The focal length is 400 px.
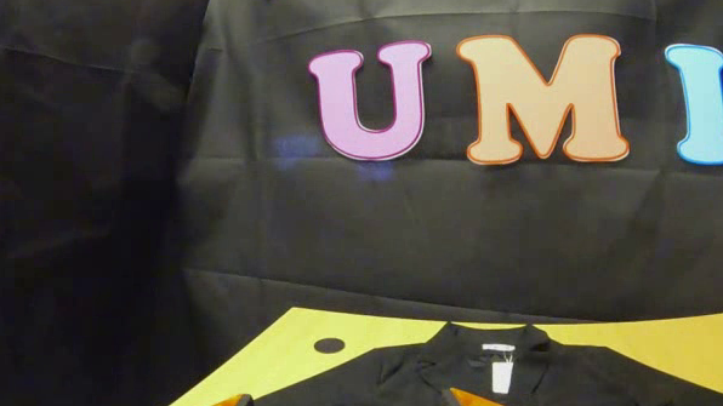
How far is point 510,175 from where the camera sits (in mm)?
711

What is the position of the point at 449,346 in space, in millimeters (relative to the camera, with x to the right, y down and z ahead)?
(137, 248, 541)

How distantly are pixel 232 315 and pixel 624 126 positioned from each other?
109.3cm

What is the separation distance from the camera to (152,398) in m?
0.738

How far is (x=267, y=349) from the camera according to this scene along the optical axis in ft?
1.830

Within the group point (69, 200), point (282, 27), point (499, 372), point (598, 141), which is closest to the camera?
point (499, 372)

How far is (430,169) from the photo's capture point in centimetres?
77.1

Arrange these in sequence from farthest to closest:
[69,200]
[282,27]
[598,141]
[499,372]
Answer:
[282,27], [598,141], [69,200], [499,372]

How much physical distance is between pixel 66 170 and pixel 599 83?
1.024 meters

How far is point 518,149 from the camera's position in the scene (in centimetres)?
69.9

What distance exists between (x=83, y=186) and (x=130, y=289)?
0.967 feet

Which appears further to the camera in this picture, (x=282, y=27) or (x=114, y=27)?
(x=282, y=27)

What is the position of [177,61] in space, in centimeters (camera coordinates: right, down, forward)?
(-47.1, -42.3, 85.1)

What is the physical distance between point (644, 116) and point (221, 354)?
4.197 feet

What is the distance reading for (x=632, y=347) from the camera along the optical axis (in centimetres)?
46.2

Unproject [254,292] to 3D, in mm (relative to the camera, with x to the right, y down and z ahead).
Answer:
(-285, 271, 966)

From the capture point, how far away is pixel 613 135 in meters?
0.625

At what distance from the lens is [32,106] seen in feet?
1.457

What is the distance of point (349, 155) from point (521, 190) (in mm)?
378

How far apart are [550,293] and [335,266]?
0.491m

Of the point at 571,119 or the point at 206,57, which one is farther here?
the point at 206,57

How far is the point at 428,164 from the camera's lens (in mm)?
771

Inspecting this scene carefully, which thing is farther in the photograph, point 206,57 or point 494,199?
point 206,57
